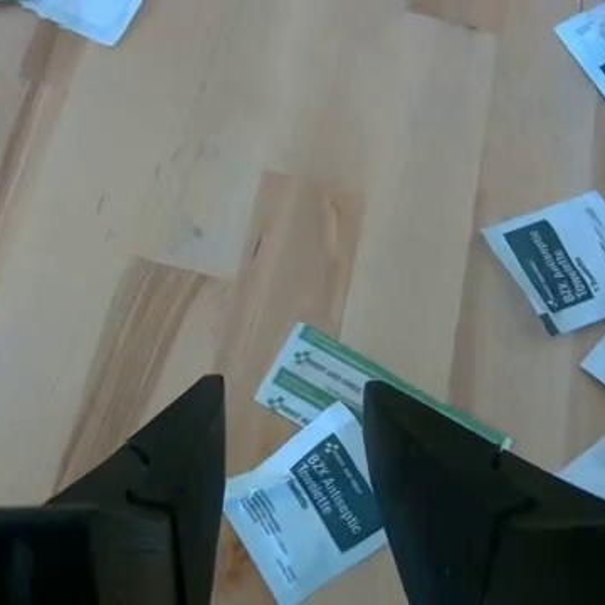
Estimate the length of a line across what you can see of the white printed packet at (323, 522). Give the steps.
Physical size ≈ 4.6 cm
Endpoints: (277, 452), (352, 565)
Size in pixels = √((352 − 277)² + (565 − 452)²) = 136 px
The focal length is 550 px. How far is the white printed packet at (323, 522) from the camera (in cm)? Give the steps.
Distance = focal length × physical size / size in pixels = 550 × 4.6 / 136 = 18.6 cm
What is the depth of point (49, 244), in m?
0.21
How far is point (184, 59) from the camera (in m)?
0.23
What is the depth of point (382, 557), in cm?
18.8
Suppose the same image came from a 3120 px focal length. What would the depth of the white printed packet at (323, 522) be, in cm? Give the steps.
Distance = focal length × physical size / size in pixels = 3120 × 4.6 / 136 = 105.5 cm
